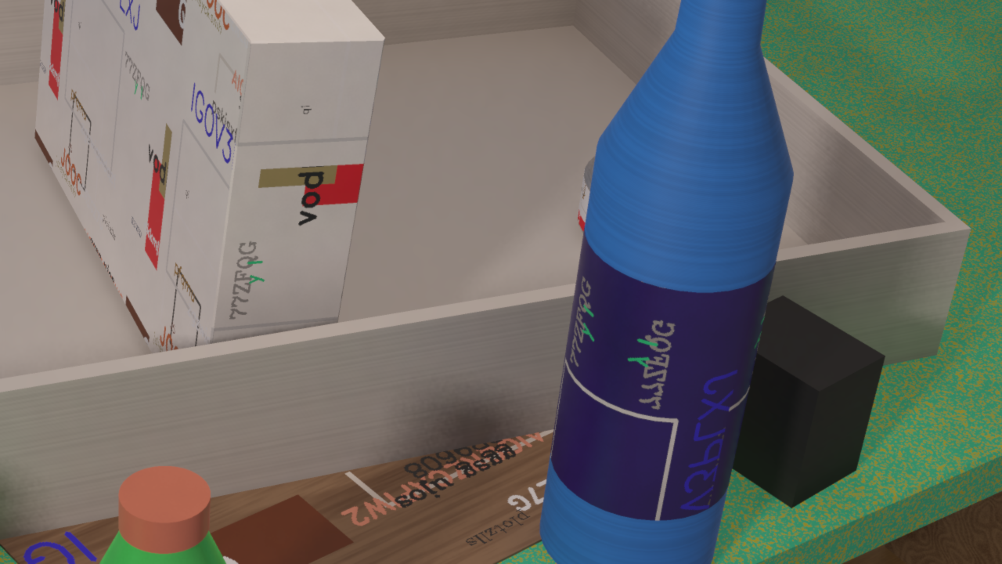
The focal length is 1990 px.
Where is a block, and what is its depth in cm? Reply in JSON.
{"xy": [805, 404], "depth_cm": 86.6}
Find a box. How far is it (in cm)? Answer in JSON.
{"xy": [212, 154], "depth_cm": 83.0}
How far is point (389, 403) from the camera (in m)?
0.868
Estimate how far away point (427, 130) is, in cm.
115.2
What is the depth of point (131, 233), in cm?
94.0
